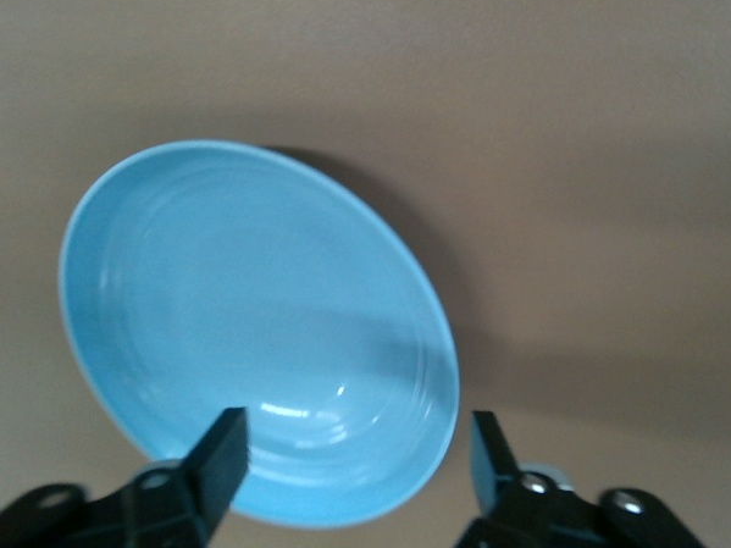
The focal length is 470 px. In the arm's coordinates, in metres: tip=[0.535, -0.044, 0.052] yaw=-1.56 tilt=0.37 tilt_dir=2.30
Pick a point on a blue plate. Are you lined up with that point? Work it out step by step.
Blue plate: pixel (244, 316)
Where the gripper would land: (397, 357)
Offset right in the picture ≈ -0.077 m
Offset up in the picture ≈ 0.007 m
Picture right, in the arm's axes = (cos(yaw), sin(yaw)) = (cos(-1.56), sin(-1.56)) = (0.011, -1.000)
Picture up, in the arm's axes = (-sin(yaw), cos(yaw)) = (1.000, 0.011)
Move = offset right × picture right + offset up × picture up = -0.077 × (0.011, -1.000) + 0.007 × (1.000, 0.011) = (0.006, 0.077) m
New position = tip + move = (0.535, -0.044) + (0.006, 0.077) = (0.541, 0.033) m
Length of the move = √(0.006² + 0.077²) = 0.077 m
Lined up (within 0.02 m)? 0.077 ≥ 0.02, so no
